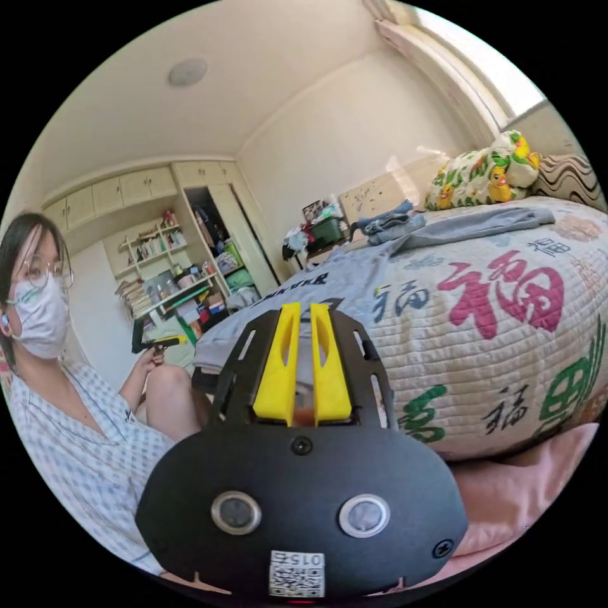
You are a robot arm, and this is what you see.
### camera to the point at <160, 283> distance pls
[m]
About 2.041 m from the camera.

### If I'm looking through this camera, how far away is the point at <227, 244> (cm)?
Roughly 286.0 cm from the viewpoint.

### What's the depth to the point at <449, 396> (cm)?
It's 15.1 cm away.

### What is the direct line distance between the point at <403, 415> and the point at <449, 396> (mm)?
approx 63 mm

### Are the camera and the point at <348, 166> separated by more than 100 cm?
yes

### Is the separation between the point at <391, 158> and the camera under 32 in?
no

